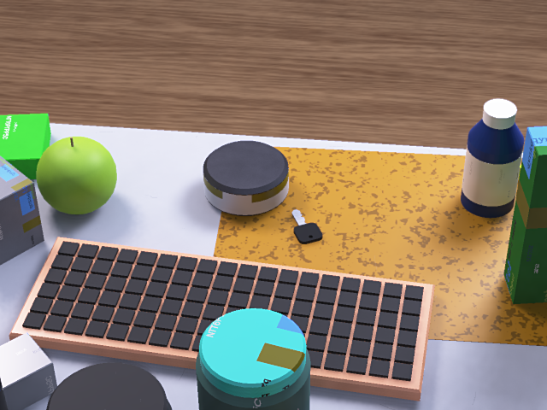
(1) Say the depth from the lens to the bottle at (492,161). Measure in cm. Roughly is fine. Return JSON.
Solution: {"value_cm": 113}
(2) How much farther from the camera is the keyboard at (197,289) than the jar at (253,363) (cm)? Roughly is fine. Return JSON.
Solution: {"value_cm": 22}
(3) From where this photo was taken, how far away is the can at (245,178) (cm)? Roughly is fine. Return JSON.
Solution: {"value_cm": 117}
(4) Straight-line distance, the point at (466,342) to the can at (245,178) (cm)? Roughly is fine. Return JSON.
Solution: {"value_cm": 27}
